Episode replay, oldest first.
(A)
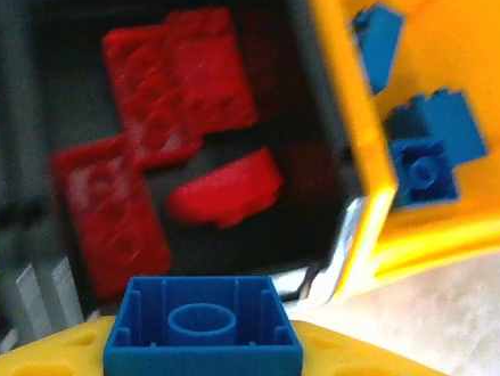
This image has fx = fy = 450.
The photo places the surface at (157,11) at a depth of 0.237 m.
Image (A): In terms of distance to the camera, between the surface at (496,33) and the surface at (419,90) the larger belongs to the surface at (419,90).
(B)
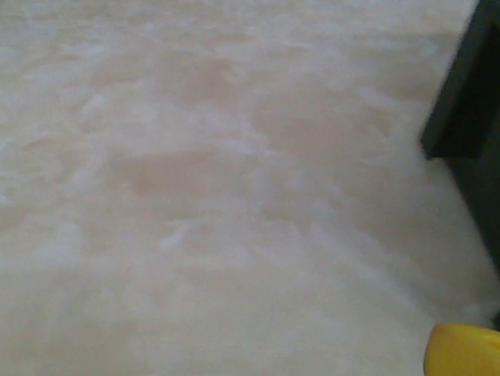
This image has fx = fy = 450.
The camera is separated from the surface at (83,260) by 0.179 m.
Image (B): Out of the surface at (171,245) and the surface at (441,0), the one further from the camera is the surface at (441,0).
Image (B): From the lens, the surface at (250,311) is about 0.167 m away.
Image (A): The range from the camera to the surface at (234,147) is 0.237 m.
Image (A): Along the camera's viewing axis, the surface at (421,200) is 0.222 m out.
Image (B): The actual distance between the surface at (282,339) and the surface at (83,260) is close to 0.085 m.
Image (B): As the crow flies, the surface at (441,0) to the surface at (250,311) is 0.269 m.
